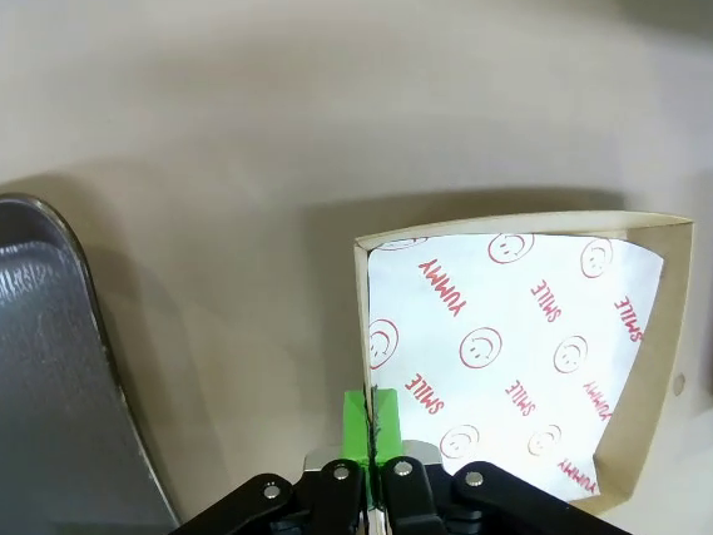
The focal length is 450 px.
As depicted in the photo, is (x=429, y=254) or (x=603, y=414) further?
(x=603, y=414)

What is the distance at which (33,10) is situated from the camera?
0.12 metres

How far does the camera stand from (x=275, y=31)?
0.14 meters

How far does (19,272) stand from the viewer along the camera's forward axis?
0.475 ft

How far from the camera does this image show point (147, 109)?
0.456 ft

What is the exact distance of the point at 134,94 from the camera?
13.7 centimetres

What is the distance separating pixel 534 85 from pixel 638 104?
0.168 ft

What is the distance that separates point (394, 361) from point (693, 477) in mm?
248

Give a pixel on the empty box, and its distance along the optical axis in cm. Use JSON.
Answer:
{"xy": [655, 335], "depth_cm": 16.4}

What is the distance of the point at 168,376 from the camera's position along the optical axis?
164 millimetres

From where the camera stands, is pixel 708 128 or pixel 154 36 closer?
pixel 154 36

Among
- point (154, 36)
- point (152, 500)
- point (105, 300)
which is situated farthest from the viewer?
point (152, 500)

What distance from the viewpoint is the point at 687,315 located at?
183 millimetres

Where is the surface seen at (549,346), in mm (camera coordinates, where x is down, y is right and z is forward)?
(31, 76, 166)

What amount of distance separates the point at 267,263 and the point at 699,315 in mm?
210

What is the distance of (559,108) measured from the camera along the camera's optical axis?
0.15 m

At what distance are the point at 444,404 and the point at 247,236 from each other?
3.81 inches

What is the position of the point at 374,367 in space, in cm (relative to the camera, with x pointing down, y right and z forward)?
(3.6, 0.6, 16.0)
